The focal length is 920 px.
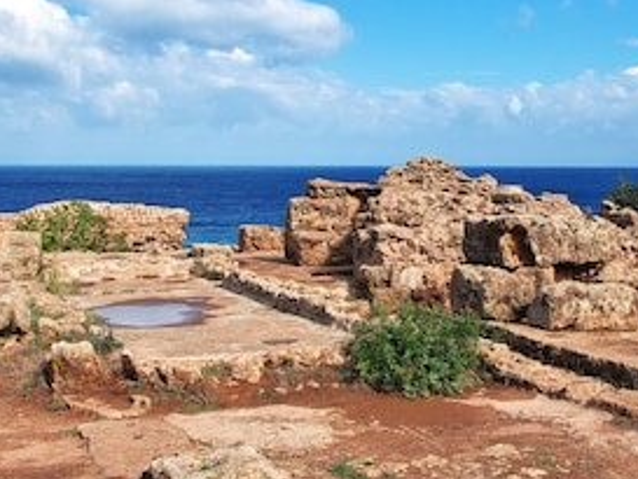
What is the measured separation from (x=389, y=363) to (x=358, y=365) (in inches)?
15.5

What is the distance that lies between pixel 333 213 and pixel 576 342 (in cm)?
1133

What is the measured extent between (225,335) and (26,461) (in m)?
4.79

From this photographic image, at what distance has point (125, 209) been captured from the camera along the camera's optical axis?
2823 cm

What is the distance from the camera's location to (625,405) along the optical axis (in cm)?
846

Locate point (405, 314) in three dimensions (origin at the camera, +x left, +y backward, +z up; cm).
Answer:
(-106, -1113, -90)

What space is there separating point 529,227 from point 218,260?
921 centimetres

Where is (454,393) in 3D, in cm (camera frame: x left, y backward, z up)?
(-146, -984, -164)

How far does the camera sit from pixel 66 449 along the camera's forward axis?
838cm

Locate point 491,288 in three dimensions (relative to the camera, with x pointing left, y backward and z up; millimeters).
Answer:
(-2394, -12596, -679)

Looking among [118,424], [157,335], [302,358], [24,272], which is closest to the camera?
[118,424]

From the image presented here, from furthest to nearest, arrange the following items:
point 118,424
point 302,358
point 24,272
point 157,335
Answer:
point 24,272, point 157,335, point 302,358, point 118,424

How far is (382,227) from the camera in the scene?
1626 centimetres

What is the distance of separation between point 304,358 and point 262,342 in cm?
143

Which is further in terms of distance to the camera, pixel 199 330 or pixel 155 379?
pixel 199 330

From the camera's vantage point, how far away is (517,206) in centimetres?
1826

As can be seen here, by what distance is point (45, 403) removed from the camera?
999 cm

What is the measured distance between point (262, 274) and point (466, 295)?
22.5 ft

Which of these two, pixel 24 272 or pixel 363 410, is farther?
pixel 24 272

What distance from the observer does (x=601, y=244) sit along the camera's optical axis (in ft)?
43.6

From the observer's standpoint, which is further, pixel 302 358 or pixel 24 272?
pixel 24 272

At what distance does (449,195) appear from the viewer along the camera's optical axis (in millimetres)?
19456

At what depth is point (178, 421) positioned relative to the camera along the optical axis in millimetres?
9106
